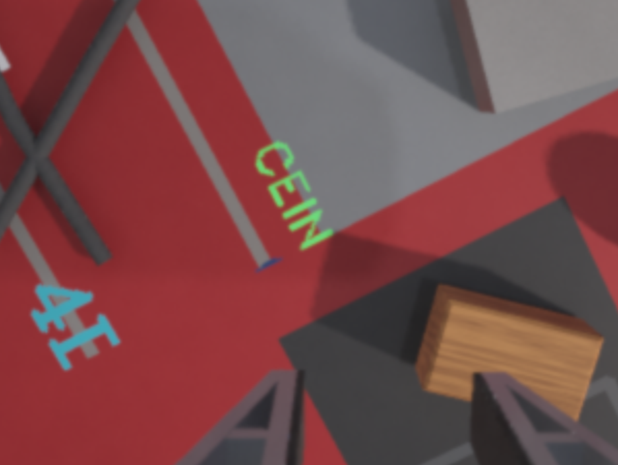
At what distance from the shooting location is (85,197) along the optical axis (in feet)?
0.67

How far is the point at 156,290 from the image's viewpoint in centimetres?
20.9

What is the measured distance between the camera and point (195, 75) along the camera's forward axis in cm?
19.8

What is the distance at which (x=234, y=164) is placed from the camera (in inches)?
7.97

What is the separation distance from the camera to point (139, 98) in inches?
7.87

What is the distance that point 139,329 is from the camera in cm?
21.1
